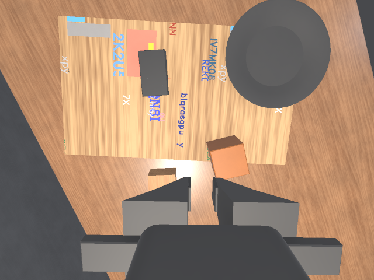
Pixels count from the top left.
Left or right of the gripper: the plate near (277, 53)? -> right
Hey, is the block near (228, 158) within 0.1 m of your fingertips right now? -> Nope
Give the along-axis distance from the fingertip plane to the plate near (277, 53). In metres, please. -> 0.301
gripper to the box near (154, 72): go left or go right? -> left
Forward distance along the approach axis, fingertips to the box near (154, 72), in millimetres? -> 273
